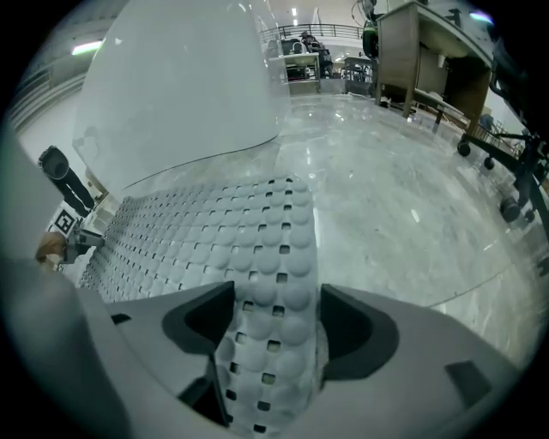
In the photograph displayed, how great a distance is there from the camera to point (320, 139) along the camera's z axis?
11.66 inches

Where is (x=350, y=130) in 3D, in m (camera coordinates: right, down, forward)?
(0.228, -0.277, 0.320)

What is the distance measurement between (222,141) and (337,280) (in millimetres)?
395

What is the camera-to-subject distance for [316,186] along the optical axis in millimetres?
192

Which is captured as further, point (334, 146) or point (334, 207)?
point (334, 146)

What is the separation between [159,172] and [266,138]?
1.545 ft

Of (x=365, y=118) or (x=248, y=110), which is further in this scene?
(x=365, y=118)

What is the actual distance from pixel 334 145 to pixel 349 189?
0.16 meters

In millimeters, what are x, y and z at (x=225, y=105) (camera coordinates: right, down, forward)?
(-120, -268, 231)

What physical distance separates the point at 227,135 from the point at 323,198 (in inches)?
11.71

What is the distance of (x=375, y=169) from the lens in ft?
0.64

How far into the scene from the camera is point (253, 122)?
277 mm

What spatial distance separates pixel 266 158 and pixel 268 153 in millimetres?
21

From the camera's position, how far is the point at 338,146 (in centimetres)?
26.2

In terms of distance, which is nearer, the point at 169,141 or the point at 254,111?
the point at 254,111

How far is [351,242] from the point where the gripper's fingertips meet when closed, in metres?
0.10

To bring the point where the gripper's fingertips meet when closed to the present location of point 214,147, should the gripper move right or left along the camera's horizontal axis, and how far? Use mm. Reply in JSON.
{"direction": "left", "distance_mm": 173}

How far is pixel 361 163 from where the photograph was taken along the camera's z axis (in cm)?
21.1

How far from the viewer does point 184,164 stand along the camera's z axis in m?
0.38

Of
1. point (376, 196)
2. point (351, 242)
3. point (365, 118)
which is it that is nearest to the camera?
point (351, 242)

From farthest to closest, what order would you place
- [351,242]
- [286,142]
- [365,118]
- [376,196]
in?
[365,118]
[286,142]
[376,196]
[351,242]

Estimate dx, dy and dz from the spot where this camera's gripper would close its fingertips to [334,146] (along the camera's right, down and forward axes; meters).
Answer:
(0.144, -0.228, 0.157)

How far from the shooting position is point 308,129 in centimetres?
35.7

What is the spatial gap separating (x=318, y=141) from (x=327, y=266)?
305 millimetres

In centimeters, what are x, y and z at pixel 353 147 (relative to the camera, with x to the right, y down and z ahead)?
(18.2, -17.3, 25.4)

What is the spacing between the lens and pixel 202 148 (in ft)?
1.07
